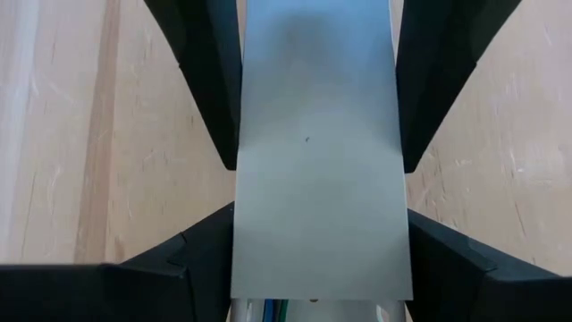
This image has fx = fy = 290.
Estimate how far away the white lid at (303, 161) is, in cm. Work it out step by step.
Actual span ≈ 4.9 cm
Edge pixels: (237, 161), (402, 161)
Span in pixels = 402 - 237 = 165 px
Depth = focal length · actual span / span in pixels = 290 · 4.9 / 165 = 8.6 cm
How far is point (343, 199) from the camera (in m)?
0.084
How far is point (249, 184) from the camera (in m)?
0.086
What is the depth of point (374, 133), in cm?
8.7
